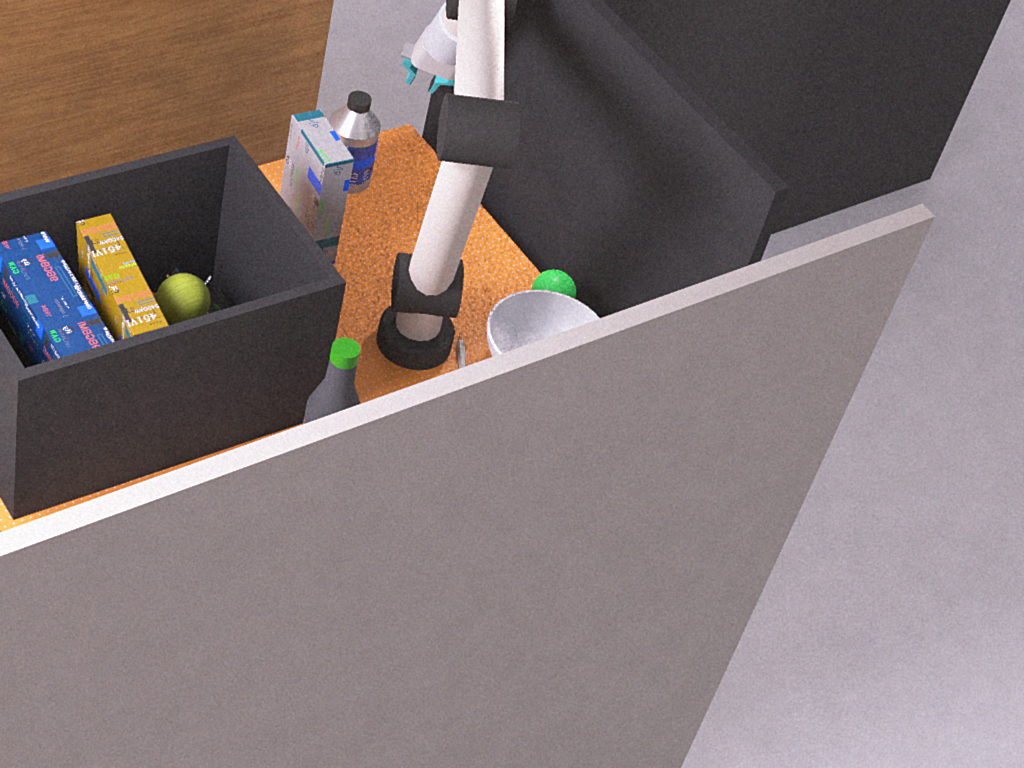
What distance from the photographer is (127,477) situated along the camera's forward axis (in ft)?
7.401

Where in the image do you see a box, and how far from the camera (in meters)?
(115, 280), 2.207 meters

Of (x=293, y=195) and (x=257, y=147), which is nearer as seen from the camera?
(x=293, y=195)

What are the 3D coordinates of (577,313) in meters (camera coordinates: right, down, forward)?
(0.081, -0.087, 2.524)

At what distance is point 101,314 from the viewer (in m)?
2.274

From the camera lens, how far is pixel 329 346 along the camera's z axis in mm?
2295

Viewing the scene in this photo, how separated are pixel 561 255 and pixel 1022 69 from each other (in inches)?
92.69

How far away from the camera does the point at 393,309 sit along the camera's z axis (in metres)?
2.406

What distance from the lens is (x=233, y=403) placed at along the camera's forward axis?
7.445 ft

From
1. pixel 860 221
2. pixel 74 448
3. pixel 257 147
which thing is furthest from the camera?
pixel 860 221

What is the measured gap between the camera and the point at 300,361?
2.284 metres

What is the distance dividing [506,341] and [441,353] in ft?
0.317

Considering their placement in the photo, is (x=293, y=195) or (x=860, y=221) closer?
(x=293, y=195)

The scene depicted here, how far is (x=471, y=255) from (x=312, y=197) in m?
0.247

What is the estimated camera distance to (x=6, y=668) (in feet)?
5.367

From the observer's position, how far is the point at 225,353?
2.197 meters

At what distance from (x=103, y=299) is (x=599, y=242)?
64.8 centimetres

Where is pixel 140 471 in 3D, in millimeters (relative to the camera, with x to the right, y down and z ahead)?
(-410, 97, 2262)
